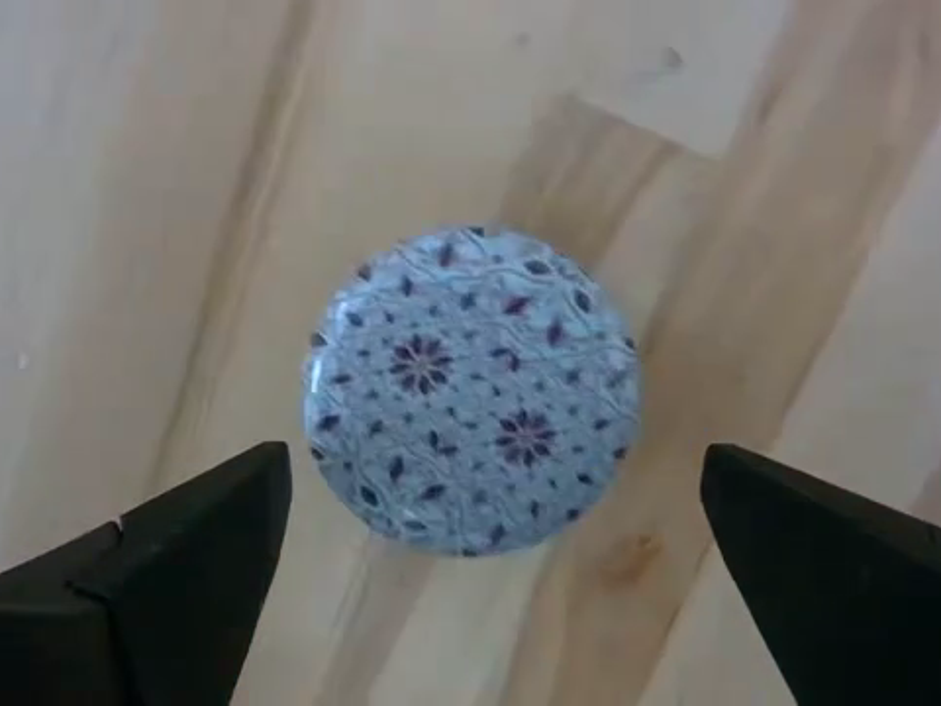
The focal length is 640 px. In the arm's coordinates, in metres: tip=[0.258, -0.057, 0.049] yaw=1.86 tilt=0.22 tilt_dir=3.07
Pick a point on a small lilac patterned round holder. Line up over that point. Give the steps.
Small lilac patterned round holder: pixel (473, 383)
Spot straight below the gripper: (497, 463)
Error right in the image ≈ -0.004 m
Error up in the image ≈ 0.015 m
Image right, in the arm's axes = (cos(yaw), sin(yaw)) = (cos(1.86), sin(1.86)) = (-0.285, 0.958)
Image up, in the arm's axes = (-sin(yaw), cos(yaw)) = (-0.958, -0.285)
Move = error right × image right + error up × image up = -0.004 × (-0.285, 0.958) + 0.015 × (-0.958, -0.285) = (-0.013, -0.008) m
Target = tip + move = (0.258, -0.057) + (-0.013, -0.008) = (0.245, -0.065) m
Distance to move = √((-0.013)² + (-0.008)²) = 0.015 m
Lined up to begin with (within 0.02 m)? 0.015 < 0.02, so yes
